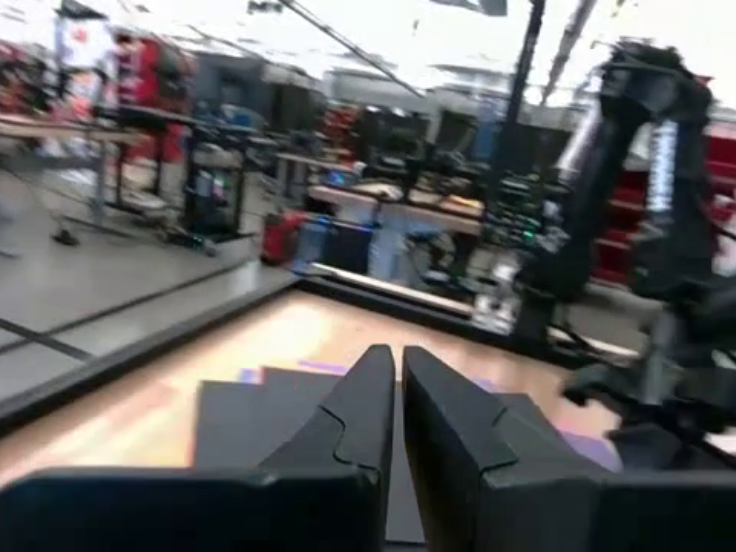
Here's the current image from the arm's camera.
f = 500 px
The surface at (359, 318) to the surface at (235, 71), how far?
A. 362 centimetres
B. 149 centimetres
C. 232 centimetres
A. 362 centimetres
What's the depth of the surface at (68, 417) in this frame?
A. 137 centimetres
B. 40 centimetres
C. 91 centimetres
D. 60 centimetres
B. 40 centimetres
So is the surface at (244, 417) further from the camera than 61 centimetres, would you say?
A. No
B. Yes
A. No
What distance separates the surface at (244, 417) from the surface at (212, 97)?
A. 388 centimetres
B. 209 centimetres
A. 388 centimetres
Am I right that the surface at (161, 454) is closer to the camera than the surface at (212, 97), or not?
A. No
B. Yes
B. Yes
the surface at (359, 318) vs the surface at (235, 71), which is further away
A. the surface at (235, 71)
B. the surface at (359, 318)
A. the surface at (235, 71)
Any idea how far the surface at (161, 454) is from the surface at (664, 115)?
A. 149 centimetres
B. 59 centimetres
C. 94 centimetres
B. 59 centimetres
